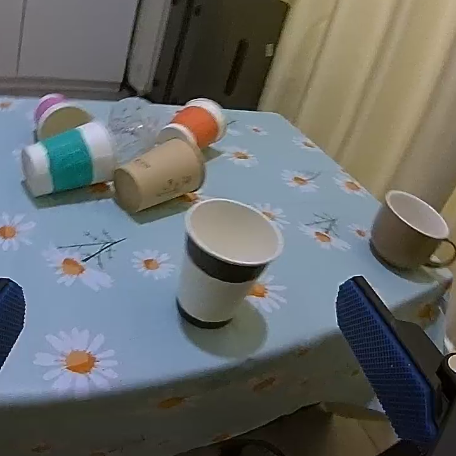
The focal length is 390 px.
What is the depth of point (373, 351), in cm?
8.5
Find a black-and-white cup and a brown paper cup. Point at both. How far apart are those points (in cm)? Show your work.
Black-and-white cup: pixel (232, 242), depth ≈ 30.6 cm
Brown paper cup: pixel (169, 170), depth ≈ 41.9 cm
Gap across the image ≈ 7.9 cm
Depth gap = 41.9 - 30.6 = 11.3 cm
Straight-line distance = sqrt(gap across the image^2 + depth gap^2) = sqrt(7.9^2 + 11.3^2) = 13.8 cm
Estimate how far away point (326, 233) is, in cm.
48.1
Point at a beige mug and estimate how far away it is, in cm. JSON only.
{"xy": [408, 231], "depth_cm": 40.8}
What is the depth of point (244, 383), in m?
0.32
